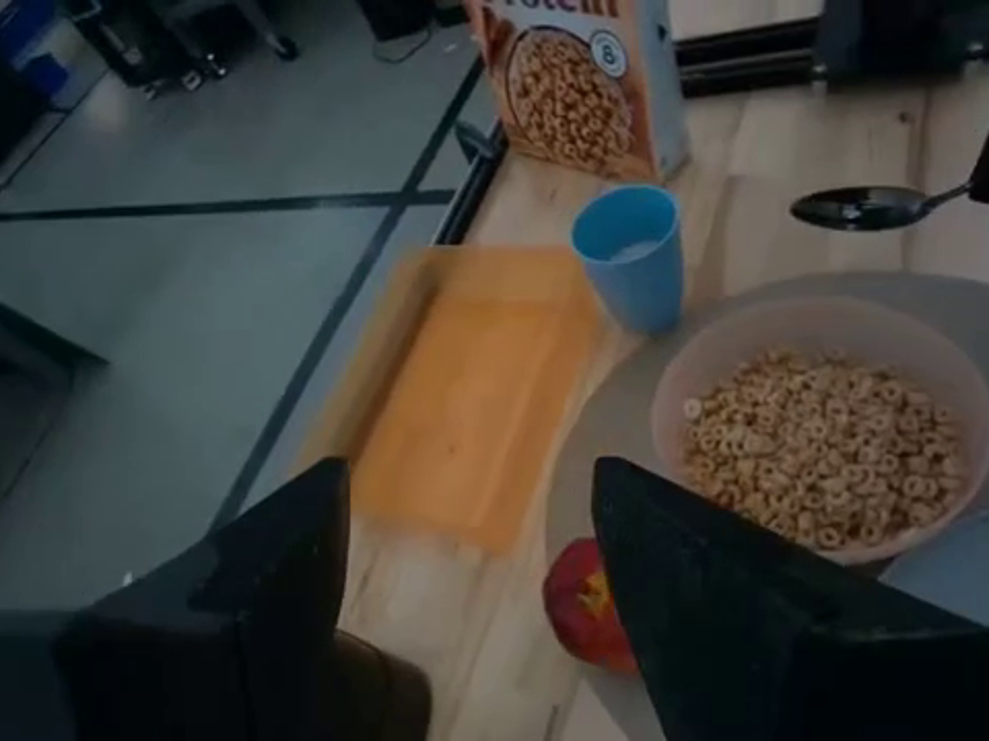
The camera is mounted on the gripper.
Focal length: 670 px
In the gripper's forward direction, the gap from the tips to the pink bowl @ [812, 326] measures 32.3 cm.
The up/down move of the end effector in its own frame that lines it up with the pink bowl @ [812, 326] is 6.2 cm down.
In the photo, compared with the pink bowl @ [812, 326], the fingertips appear lower.
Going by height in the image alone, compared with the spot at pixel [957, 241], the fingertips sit lower.
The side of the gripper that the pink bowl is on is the right.
